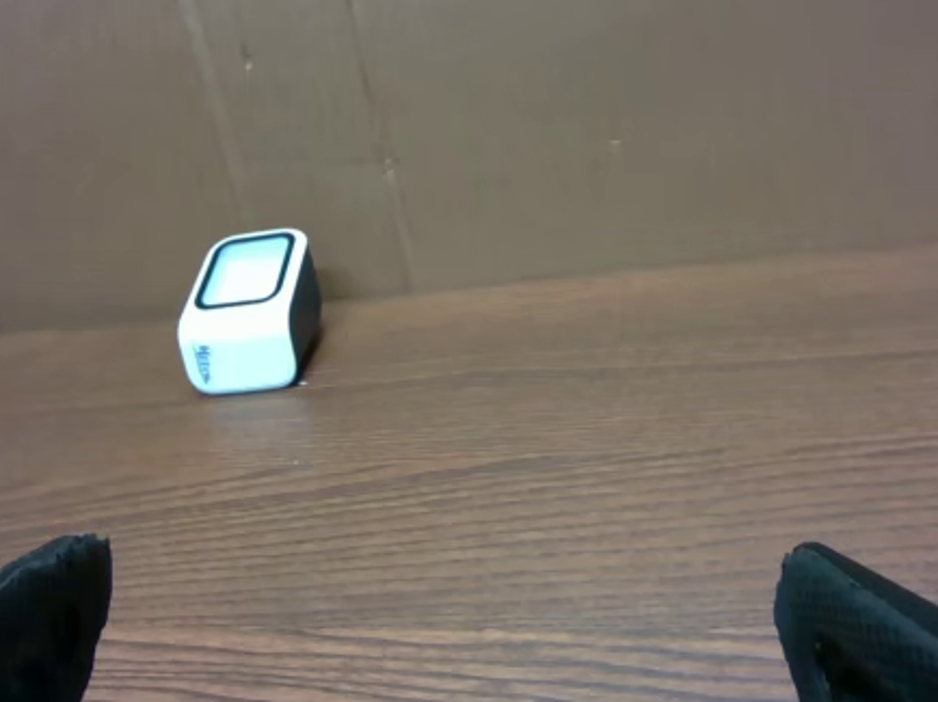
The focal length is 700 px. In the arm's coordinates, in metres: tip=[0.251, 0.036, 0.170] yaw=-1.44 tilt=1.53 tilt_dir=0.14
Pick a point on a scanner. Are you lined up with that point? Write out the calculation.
Scanner: at (249, 312)
Where the gripper would land if lowered straight down: below the image
Gap right in the image ≈ -0.172 m
Gap up in the image ≈ 0.394 m
Image right, in the arm's axes = (cos(yaw), sin(yaw)) = (cos(-1.44), sin(-1.44)) = (0.130, -0.991)
Image up, in the arm's axes = (-sin(yaw), cos(yaw)) = (0.991, 0.130)
Move = gap right * image right + gap up * image up = -0.172 * (0.130, -0.991) + 0.394 * (0.991, 0.130) = (0.368, 0.222) m
New position = tip + move = (0.251, 0.036) + (0.368, 0.222) = (0.619, 0.258) m
Distance to move = sqrt(0.368^2 + 0.222^2) = 0.430 m
Lined up (within 0.02 m)? 0.430 >= 0.02, so no
